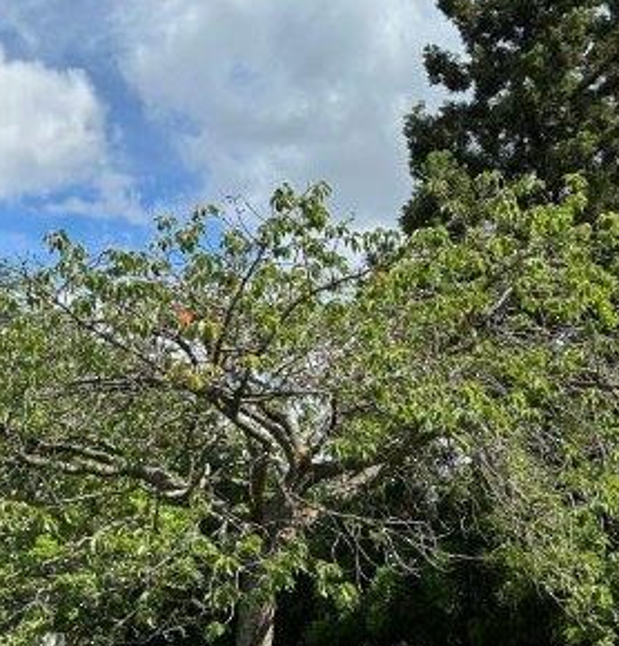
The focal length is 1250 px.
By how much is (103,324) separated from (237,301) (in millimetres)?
1205

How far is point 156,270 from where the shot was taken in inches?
443

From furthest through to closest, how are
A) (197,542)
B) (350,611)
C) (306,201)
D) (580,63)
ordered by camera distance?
(580,63), (350,611), (306,201), (197,542)

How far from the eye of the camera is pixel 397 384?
35.5 feet

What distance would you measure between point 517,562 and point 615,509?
122 centimetres

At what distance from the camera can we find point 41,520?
9.94 meters

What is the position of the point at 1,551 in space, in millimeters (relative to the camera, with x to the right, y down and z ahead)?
(-2490, 1839, 9933)

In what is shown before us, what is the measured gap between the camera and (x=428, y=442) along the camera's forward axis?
1268 centimetres

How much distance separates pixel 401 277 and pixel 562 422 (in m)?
3.04

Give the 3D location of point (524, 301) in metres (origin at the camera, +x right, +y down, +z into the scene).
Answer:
(2.07, -0.19, 12.25)

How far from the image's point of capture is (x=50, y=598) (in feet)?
33.0

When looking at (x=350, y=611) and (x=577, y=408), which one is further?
(x=350, y=611)

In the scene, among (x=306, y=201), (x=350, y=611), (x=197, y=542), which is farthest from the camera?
(x=350, y=611)

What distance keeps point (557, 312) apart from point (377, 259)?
5.93 feet

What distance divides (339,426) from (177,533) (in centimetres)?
226

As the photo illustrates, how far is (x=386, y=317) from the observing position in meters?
11.4

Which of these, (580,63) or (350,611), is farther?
(580,63)

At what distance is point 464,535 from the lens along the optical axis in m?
17.6

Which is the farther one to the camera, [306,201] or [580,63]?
[580,63]

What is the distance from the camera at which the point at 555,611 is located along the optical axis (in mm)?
17155

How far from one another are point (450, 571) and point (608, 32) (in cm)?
992

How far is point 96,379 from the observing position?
36.4ft

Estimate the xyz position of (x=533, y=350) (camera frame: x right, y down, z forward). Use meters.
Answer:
(2.10, 0.27, 11.89)
